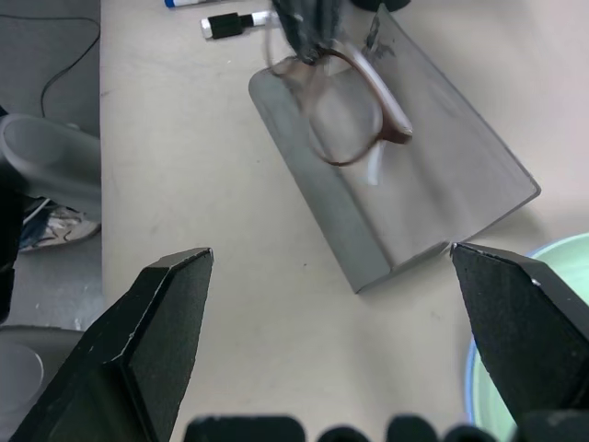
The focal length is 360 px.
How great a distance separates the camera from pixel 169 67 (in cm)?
27.1

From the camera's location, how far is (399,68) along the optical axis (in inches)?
10.16

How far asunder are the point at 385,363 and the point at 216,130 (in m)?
0.178

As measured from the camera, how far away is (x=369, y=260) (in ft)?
0.653

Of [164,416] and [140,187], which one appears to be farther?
[140,187]

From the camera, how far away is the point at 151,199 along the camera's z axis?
0.741 ft

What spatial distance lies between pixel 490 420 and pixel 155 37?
33.3 cm

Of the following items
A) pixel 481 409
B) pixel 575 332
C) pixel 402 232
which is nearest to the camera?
pixel 575 332

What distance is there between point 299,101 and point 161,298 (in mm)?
195

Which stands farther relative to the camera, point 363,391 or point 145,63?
point 145,63

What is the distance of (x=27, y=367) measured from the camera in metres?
0.294

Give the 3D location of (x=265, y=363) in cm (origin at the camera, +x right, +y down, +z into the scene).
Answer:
(-1.2, 7.3, 18.7)

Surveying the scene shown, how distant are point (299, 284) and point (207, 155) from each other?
0.105 metres

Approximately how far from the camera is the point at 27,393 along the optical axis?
11.29 inches

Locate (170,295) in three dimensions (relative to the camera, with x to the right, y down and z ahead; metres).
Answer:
(-0.024, 0.015, 0.075)

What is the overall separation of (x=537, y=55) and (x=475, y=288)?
0.285 metres

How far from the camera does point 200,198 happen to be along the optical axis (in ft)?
0.740

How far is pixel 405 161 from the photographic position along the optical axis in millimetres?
232

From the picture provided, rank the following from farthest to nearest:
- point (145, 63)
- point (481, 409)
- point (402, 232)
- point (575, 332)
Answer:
point (145, 63) > point (402, 232) > point (481, 409) > point (575, 332)

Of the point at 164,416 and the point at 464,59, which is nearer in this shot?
the point at 164,416

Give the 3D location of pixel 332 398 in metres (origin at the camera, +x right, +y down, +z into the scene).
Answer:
(0.022, 0.088, 0.181)

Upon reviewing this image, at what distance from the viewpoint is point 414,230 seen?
0.704 ft

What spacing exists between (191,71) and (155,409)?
255 mm
